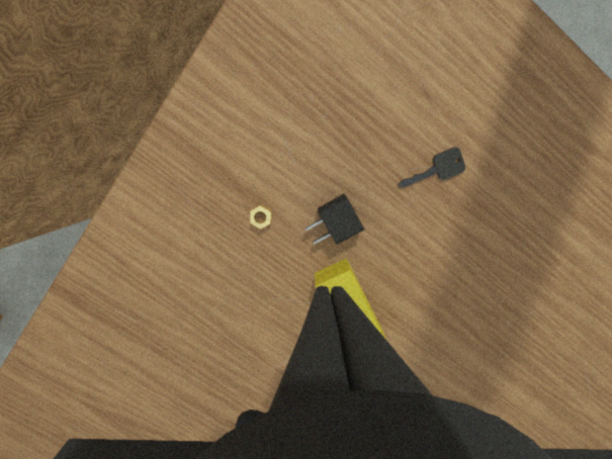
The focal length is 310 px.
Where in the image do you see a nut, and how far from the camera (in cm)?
(256, 220), 25.2 cm

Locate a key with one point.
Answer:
(440, 167)

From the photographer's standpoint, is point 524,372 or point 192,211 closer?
point 192,211

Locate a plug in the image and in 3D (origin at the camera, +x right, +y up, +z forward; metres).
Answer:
(338, 219), at (0.024, 0.007, 0.233)

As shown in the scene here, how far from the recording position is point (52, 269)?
3.936 feet

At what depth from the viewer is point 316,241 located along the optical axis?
246 millimetres

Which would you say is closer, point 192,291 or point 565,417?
point 192,291

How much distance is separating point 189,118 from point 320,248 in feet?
0.47

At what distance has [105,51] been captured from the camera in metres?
0.65

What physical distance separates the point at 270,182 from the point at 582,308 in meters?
0.29

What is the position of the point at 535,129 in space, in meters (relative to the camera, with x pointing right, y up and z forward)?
(0.173, 0.075, 0.236)

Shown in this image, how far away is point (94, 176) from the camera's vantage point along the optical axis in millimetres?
944

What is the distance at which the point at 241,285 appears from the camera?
0.894ft

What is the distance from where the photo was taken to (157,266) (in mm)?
269

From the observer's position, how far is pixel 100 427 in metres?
0.32

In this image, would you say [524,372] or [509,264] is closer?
[509,264]

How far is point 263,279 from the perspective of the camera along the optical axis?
0.889 ft

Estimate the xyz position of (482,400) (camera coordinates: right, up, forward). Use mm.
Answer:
(167, -163, 301)

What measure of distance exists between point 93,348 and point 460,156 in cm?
36.0

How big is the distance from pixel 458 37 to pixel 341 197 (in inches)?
5.49
